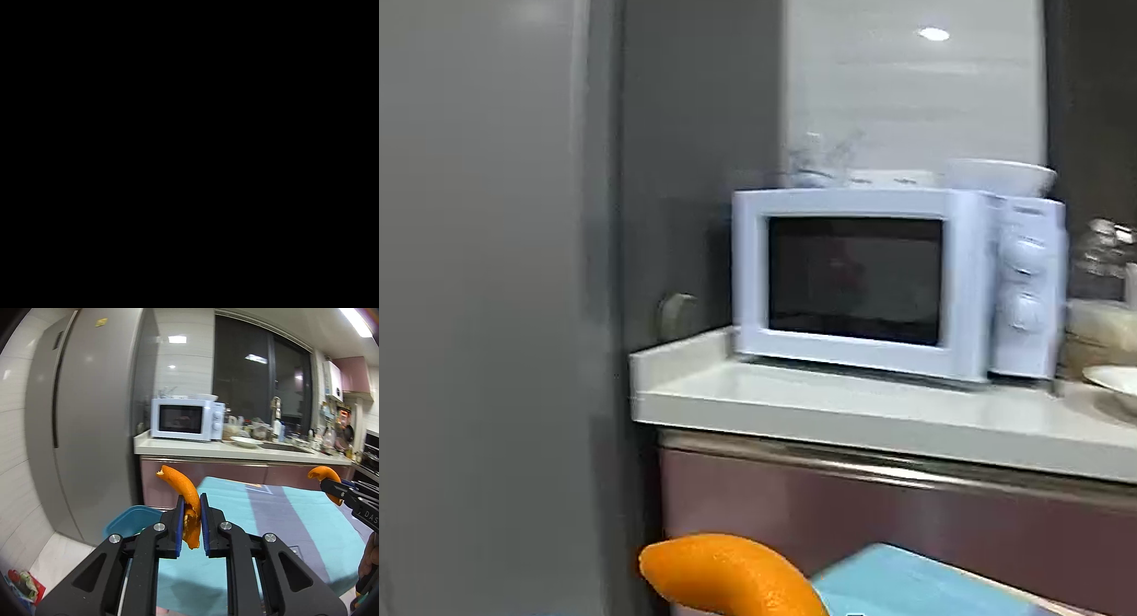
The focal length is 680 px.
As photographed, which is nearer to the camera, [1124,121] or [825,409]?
[825,409]

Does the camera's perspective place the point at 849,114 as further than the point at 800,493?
Yes

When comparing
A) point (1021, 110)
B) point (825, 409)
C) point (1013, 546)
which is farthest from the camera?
point (1021, 110)

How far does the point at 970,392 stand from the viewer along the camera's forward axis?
2.716ft

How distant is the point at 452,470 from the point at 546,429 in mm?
205

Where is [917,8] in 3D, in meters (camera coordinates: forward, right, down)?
(1.223, 0.299, -0.613)

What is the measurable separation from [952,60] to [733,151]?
467 mm

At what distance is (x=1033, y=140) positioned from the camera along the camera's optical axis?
116.9 cm

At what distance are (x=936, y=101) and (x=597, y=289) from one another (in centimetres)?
77.8

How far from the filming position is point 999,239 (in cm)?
85.5

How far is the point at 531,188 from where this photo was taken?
0.78m

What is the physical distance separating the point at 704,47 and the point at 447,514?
81.1 cm

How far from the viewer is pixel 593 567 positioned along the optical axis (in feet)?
2.63

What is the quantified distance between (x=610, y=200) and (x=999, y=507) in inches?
22.93

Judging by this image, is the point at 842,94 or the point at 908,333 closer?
the point at 908,333

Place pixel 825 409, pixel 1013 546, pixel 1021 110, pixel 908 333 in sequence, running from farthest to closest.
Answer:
pixel 1021 110, pixel 908 333, pixel 825 409, pixel 1013 546

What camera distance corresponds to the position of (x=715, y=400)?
0.81 m

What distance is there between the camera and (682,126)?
96.8 centimetres

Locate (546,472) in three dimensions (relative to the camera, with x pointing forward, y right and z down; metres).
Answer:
(0.814, -0.273, 0.202)

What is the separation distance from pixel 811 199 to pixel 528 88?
1.350 feet

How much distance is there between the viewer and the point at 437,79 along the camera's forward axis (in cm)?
82.9

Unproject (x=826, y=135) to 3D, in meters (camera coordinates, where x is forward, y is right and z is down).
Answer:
(1.310, 0.131, -0.349)

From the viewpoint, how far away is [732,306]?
1.12 meters
